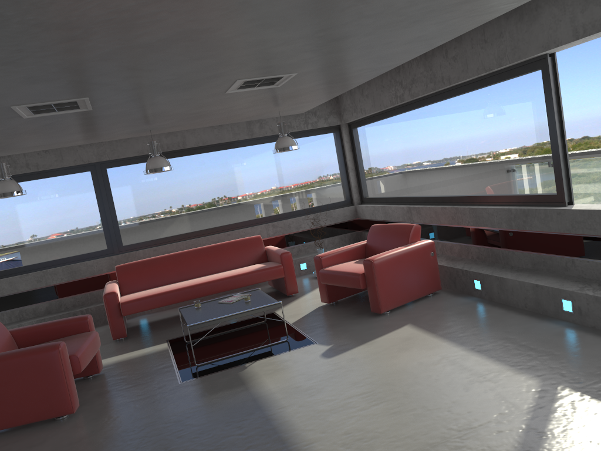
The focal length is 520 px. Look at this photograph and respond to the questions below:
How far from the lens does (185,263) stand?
7773 millimetres

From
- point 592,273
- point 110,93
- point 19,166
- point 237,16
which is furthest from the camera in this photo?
point 19,166

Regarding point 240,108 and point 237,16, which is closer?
point 237,16

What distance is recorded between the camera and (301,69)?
4570 millimetres

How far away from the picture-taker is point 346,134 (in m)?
9.44

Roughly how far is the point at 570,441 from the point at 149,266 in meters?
6.03

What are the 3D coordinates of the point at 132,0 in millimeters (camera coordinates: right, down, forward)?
(-742, -994, 2304)

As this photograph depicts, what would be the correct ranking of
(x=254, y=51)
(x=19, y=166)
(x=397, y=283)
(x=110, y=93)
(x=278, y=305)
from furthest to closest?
(x=19, y=166)
(x=397, y=283)
(x=278, y=305)
(x=110, y=93)
(x=254, y=51)

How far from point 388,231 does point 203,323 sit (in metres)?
2.68

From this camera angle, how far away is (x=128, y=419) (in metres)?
4.32

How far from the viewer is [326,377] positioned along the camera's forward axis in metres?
4.46

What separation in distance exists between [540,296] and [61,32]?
180 inches

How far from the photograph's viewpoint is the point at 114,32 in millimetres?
2686

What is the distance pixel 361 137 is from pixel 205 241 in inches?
129

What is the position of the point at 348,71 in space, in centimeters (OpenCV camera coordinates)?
(47, -151, 509)

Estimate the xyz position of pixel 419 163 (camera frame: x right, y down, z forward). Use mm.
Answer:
(1743, -903, 7594)

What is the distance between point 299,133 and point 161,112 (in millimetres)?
3977

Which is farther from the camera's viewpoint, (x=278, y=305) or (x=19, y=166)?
(x=19, y=166)

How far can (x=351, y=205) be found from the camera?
961 centimetres

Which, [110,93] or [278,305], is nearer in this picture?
[110,93]

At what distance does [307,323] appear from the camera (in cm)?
610

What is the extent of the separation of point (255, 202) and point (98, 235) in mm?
2629

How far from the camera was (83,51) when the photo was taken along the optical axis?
115 inches
